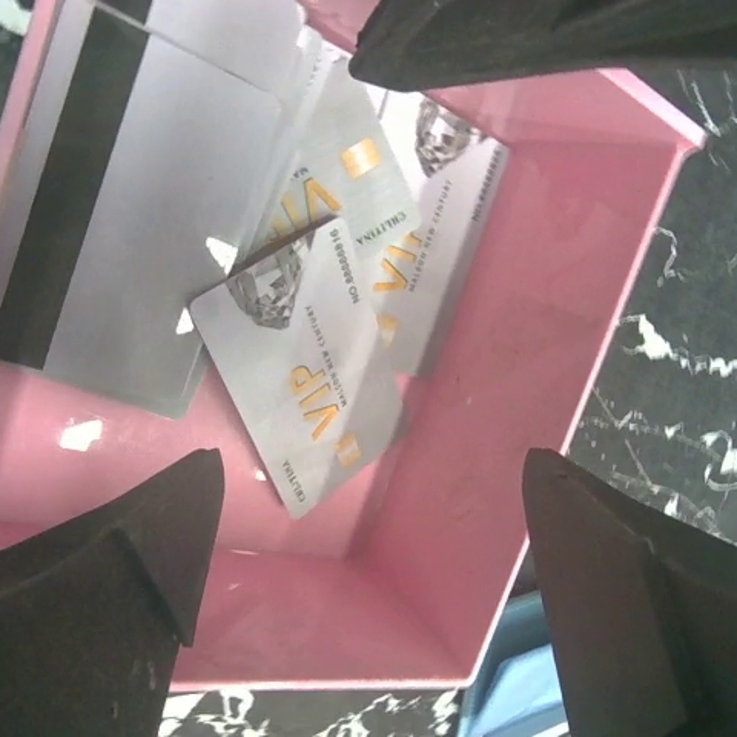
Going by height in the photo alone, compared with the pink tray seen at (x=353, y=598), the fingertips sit higher.
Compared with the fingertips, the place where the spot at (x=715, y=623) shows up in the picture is lower.
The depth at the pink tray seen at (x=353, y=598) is 214 mm.
